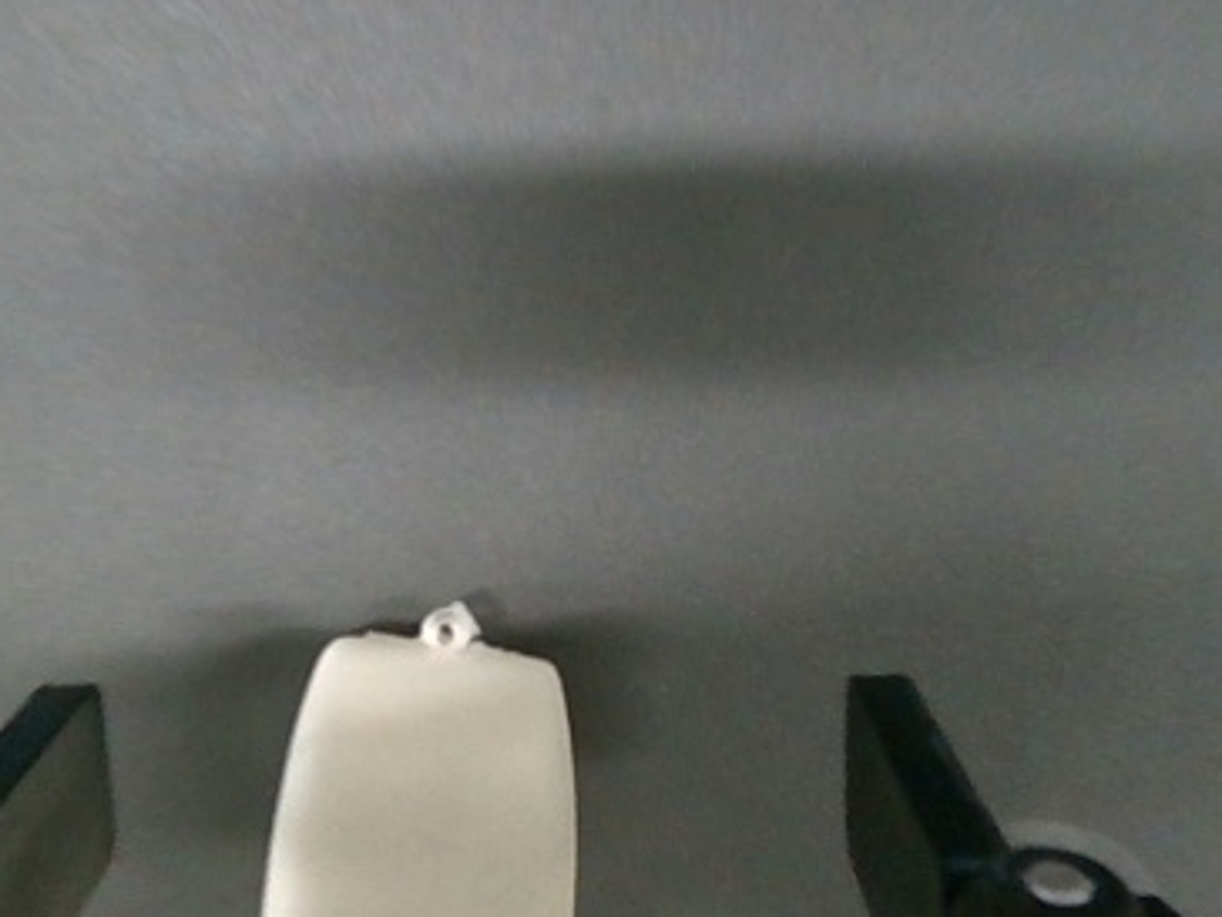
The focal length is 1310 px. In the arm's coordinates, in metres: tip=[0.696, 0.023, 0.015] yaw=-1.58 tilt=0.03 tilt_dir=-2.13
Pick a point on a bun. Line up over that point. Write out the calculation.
Bun: pixel (428, 864)
Spot straight below the gripper: (482, 768)
Error right in the image ~ -0.006 m
Error up in the image ~ -0.005 m
Image right, in the arm's axes = (cos(yaw), sin(yaw)) = (cos(-1.58), sin(-1.58)) = (-0.009, -1.000)
Image up, in the arm's axes = (-sin(yaw), cos(yaw)) = (1.000, -0.009)
Move = error right * image right + error up * image up = -0.006 * (-0.009, -1.000) + (-0.005) * (1.000, -0.009) = (-0.005, 0.006) m
Target = tip + move = (0.696, 0.023) + (-0.005, 0.006) = (0.691, 0.029) m
Length of the move = sqrt((-0.005)**2 + 0.006**2) = 0.008 m
Lined up before moving (within 0.02 m)? 0.008 < 0.02, so yes
